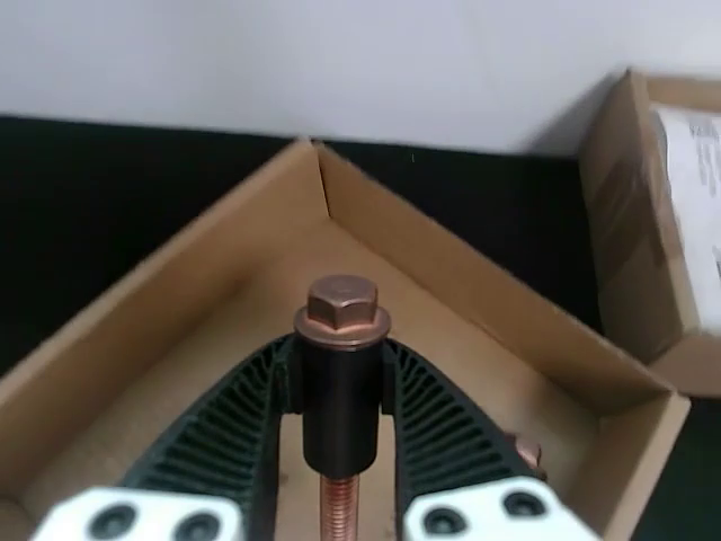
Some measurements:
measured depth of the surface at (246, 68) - 24.8 cm.
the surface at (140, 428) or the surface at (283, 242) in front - The surface at (140, 428).
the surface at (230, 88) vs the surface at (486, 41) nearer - The surface at (486, 41).
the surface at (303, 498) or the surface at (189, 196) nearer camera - The surface at (303, 498).
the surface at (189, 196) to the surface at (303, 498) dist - 15.6 cm.
